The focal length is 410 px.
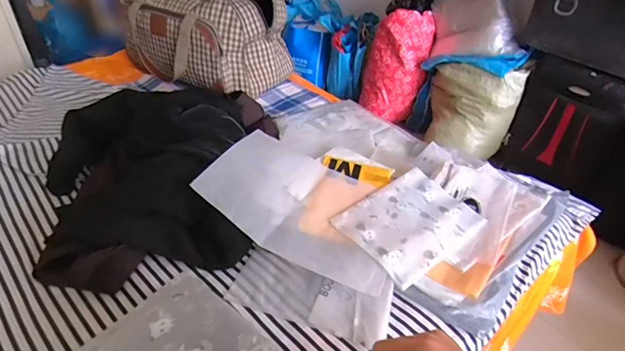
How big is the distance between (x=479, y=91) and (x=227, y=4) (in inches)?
39.16

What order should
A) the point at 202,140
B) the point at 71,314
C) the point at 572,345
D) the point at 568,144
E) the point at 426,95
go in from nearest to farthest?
the point at 71,314, the point at 202,140, the point at 572,345, the point at 568,144, the point at 426,95

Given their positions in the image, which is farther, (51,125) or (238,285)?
(51,125)

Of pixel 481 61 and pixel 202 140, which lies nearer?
pixel 202 140

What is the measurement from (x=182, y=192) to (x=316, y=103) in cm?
60.8

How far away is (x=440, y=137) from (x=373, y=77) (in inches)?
16.77

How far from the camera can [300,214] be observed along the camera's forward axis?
83.7 cm

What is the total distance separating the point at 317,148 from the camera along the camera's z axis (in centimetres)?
105.6

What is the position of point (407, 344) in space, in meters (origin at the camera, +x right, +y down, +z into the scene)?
(0.092, 0.163, 0.399)

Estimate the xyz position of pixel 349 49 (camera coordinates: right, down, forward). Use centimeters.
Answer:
(17.9, -60.6, 197.6)

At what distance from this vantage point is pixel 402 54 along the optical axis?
1.78 metres

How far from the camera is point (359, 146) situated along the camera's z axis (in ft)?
3.46

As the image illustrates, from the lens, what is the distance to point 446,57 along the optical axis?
1632 millimetres

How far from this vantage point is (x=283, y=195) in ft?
2.82

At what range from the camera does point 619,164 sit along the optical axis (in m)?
1.42

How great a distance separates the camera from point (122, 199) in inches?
29.63

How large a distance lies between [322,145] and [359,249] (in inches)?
14.44

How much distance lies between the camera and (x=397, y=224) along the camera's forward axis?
0.84 metres

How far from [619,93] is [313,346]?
1321 millimetres

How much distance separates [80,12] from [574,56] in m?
2.15

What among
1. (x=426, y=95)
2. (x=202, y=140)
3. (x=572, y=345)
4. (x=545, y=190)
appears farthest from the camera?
(x=426, y=95)

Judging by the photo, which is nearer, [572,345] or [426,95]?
[572,345]

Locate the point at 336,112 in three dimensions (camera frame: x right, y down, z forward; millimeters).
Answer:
(72, -185, 1221)
